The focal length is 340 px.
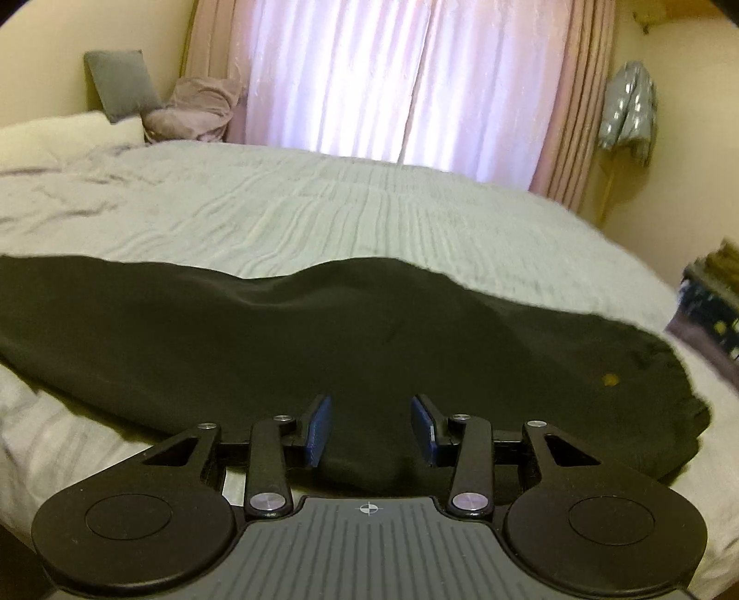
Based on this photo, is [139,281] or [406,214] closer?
[139,281]

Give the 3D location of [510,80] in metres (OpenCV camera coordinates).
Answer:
(0.788, -1.380, 1.507)

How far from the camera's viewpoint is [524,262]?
0.576 metres

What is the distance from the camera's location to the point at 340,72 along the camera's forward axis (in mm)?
1553

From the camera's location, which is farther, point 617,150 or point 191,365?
point 617,150

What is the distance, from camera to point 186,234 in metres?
0.447

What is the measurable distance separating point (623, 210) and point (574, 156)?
466 millimetres

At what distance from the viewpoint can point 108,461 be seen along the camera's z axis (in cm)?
13.6

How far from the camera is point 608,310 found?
1.552ft

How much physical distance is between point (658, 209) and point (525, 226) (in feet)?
4.659

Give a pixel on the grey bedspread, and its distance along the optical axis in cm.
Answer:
[370,208], 68.3 cm

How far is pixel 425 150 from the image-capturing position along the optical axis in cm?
178.7

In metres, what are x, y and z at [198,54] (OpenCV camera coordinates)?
(-1.058, -1.626, 1.433)

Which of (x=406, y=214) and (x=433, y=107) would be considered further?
(x=433, y=107)

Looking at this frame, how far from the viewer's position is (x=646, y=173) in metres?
1.451

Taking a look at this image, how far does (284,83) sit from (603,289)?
1898mm

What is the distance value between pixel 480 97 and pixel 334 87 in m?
0.823

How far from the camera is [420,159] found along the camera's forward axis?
1813 mm
